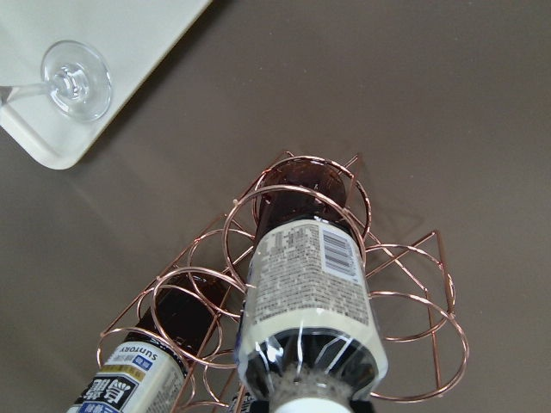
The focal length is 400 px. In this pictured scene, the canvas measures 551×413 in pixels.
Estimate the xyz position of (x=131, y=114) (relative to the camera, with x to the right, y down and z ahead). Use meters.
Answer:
(-0.130, -0.082, 0.357)

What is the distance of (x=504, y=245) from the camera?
0.327 meters

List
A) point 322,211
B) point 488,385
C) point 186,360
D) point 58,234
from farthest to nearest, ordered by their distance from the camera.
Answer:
point 58,234
point 488,385
point 186,360
point 322,211

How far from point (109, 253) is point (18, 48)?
0.695 feet

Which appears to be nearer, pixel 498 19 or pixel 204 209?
pixel 498 19

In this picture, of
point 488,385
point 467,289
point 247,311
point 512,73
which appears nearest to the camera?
point 247,311

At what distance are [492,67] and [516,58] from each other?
0.016 meters

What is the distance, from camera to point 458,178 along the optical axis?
31.4cm

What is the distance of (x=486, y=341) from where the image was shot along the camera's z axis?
365mm

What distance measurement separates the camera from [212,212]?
378mm

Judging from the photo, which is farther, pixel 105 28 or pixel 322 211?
pixel 105 28

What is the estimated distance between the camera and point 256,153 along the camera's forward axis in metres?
0.344

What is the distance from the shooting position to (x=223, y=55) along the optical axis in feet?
1.044

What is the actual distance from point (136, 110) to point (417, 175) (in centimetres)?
24.8

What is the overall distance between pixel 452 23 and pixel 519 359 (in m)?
0.300

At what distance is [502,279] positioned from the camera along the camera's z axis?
338 millimetres

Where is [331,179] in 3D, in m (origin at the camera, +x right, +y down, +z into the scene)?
(0.042, -0.020, 0.306)

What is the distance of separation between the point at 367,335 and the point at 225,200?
0.748ft

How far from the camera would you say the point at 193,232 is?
0.392 meters

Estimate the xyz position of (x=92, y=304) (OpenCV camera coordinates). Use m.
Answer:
(-0.214, 0.115, 0.463)

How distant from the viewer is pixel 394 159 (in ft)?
1.049

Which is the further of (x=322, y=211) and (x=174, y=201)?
(x=174, y=201)

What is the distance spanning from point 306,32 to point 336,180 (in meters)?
0.113
